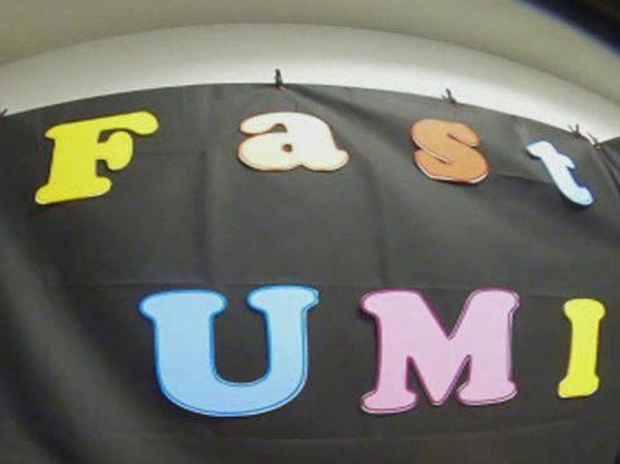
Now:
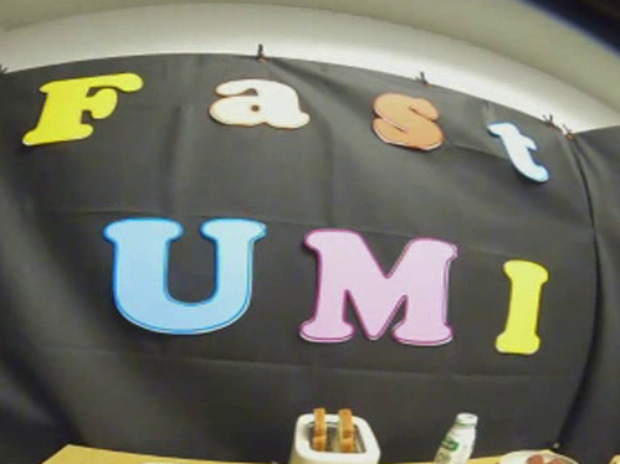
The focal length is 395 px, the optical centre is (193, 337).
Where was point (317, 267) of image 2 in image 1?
[376, 333]
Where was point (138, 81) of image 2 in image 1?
[153, 121]
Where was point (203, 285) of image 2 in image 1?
[254, 363]
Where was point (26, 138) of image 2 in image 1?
[39, 195]
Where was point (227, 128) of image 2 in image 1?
[261, 174]
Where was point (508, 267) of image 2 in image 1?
[568, 308]
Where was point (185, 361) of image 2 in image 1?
[241, 442]
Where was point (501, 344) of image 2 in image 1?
[563, 390]
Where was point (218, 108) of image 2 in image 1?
[246, 150]
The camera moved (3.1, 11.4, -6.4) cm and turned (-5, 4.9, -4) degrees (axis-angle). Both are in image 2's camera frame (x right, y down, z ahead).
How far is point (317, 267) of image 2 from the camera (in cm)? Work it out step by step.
In image 1: (376, 333)
Lens distortion: too large to triangulate
Estimated depth ≈ 80.7 cm
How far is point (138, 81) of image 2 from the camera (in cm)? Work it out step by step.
In image 1: (153, 121)
Lens distortion: too large to triangulate
Estimated depth ≈ 77.9 cm
